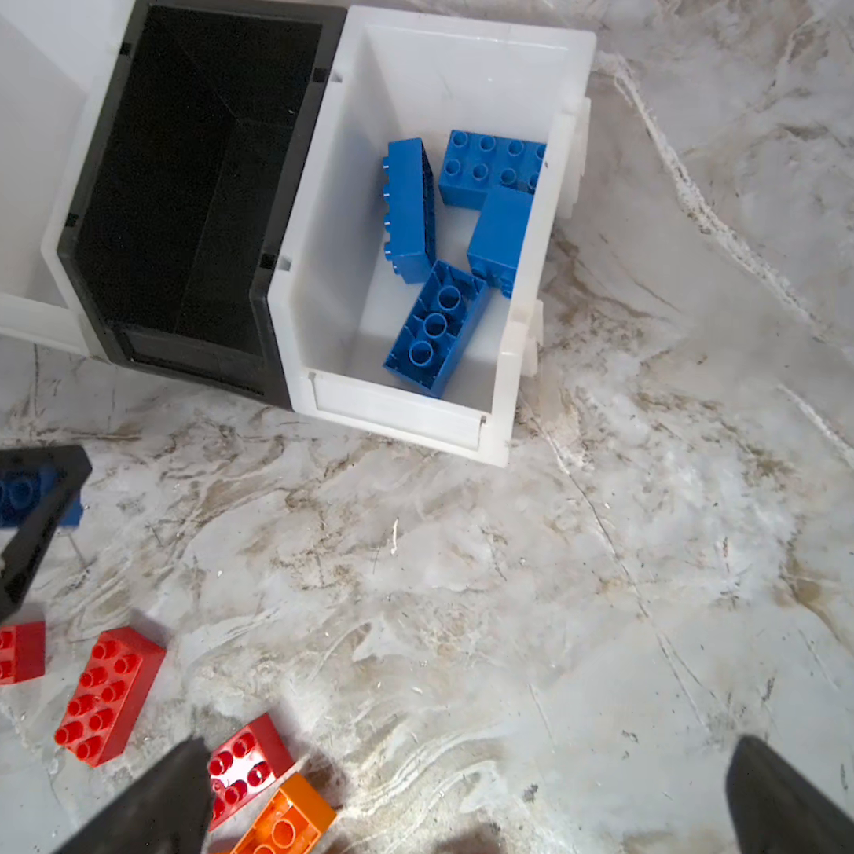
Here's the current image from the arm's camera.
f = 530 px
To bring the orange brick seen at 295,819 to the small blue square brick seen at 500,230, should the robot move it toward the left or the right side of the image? right
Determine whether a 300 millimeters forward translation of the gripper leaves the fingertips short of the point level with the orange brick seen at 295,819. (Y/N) N
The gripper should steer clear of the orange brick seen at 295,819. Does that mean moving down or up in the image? up
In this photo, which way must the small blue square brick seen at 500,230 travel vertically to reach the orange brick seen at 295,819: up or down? down
